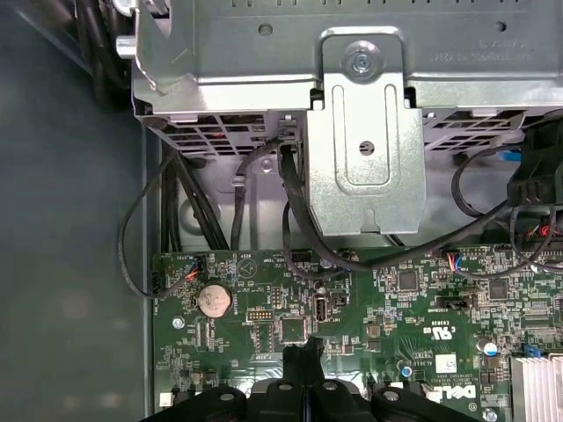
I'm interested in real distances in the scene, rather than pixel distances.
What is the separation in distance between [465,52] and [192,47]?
0.11m

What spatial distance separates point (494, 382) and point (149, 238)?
0.24m

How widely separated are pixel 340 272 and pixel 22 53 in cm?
19.0

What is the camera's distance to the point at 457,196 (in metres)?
0.21

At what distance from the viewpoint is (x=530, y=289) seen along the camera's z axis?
0.22 metres

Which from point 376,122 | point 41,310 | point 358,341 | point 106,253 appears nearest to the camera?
point 41,310

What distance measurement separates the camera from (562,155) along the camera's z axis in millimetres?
153

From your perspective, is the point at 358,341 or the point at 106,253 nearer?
the point at 106,253

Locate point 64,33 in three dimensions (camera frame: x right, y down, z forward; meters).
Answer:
(-0.087, -0.073, 0.139)

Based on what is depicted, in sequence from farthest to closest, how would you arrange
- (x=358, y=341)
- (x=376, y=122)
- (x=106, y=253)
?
(x=358, y=341), (x=106, y=253), (x=376, y=122)

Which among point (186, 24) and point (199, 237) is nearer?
point (186, 24)

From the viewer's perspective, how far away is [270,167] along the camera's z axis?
0.782ft

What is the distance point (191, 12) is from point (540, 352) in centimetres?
27.3

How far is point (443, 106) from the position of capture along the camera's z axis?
0.486 feet

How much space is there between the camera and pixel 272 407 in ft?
0.31

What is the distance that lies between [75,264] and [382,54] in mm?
157

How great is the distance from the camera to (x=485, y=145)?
0.22 m

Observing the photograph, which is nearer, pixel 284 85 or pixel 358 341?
pixel 284 85

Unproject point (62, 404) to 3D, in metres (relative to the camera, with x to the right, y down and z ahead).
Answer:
(-0.084, 0.074, 0.134)

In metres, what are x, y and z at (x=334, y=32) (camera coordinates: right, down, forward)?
(0.023, -0.078, 0.147)

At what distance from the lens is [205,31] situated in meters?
0.14

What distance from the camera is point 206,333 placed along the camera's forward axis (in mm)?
222

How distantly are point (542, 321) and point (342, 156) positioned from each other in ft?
0.62
